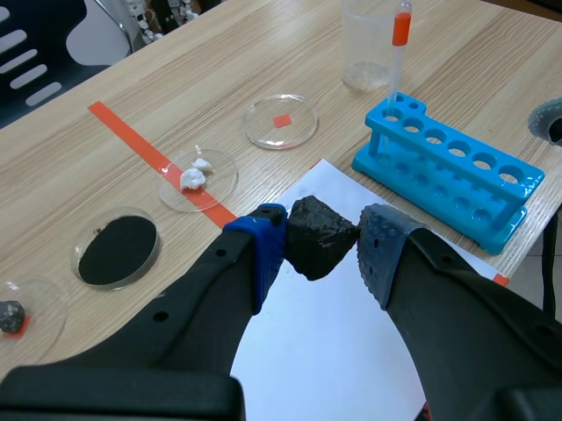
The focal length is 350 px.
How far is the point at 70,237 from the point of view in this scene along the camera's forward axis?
0.367m

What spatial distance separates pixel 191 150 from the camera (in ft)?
1.383

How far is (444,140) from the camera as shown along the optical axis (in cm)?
29.8

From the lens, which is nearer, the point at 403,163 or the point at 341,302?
the point at 341,302

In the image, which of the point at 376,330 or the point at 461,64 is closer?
the point at 376,330

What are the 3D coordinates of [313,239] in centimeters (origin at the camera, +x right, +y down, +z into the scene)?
(1.1, 0.9, 13.6)

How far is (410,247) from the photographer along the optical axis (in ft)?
0.348

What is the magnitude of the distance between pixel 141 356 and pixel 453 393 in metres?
0.076

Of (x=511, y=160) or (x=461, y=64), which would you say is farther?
(x=461, y=64)

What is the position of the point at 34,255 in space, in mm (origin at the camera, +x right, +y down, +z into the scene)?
(-262, 41, 359)

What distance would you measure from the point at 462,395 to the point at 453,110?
0.412 m

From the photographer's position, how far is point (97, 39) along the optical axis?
1104 millimetres

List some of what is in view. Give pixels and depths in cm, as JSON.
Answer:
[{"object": "dark mineral", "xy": [320, 238], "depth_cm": 13.5}]

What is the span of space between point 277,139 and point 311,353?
0.815 feet

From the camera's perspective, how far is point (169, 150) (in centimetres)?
42.5

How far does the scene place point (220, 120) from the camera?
1.464ft

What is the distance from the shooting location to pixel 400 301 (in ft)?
0.373

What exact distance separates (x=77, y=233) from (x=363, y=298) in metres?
0.304
